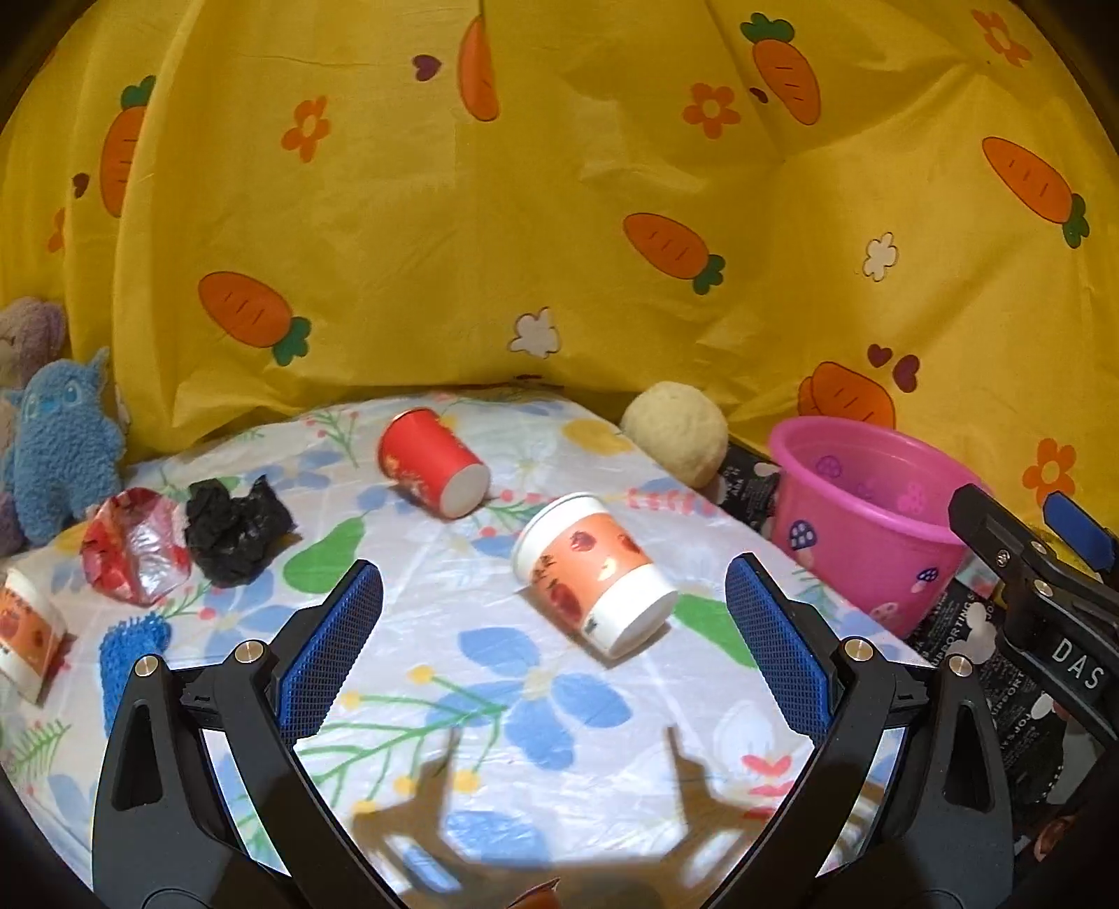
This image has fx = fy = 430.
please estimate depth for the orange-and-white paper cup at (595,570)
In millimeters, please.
It's 215 mm away.
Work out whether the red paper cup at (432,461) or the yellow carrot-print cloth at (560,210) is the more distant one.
I'd go with the yellow carrot-print cloth.
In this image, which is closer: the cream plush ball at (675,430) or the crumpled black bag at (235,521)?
Going with the crumpled black bag.
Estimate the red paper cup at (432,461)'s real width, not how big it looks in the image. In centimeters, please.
Probably around 6.1 cm.
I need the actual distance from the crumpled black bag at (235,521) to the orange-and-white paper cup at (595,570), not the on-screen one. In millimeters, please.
Just about 248 mm.
